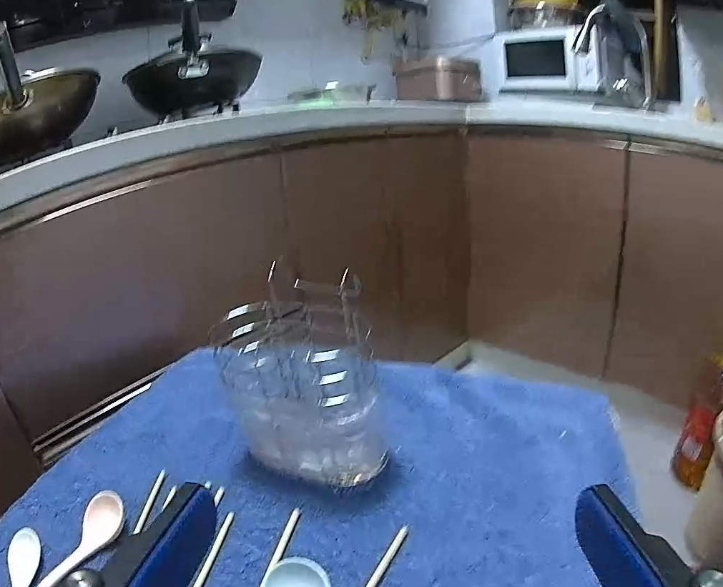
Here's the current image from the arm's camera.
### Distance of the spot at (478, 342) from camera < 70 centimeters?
No.

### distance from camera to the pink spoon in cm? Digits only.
30

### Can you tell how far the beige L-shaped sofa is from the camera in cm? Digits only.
No beige L-shaped sofa in view.

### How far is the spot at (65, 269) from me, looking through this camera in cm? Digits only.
52

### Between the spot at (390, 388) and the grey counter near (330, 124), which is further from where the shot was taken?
grey counter near (330, 124)

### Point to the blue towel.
(474, 510)

